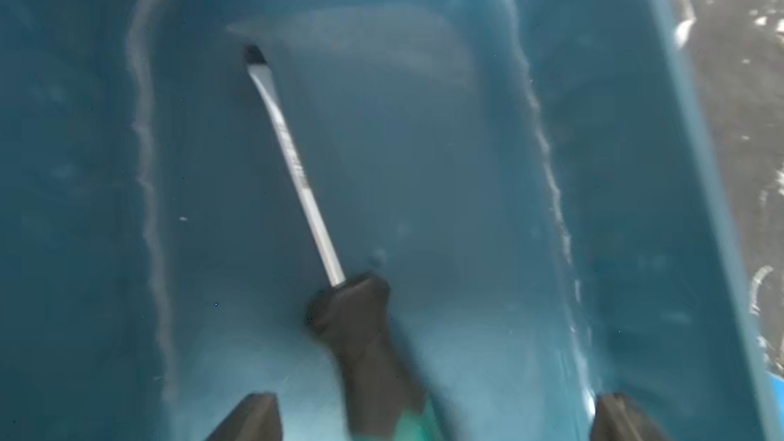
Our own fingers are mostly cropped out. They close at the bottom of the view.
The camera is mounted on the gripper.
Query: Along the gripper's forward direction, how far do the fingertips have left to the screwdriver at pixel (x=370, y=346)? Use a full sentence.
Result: Moving straight along its axis, the tool tip reaches the level of the screwdriver at pixel (x=370, y=346) after 1.7 inches.
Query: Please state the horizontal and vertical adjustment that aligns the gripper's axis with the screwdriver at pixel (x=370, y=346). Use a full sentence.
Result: Aligning the claw with the screwdriver at pixel (x=370, y=346) in the end effector's frame takes 0.9 inches to the left and 1.1 inches down.
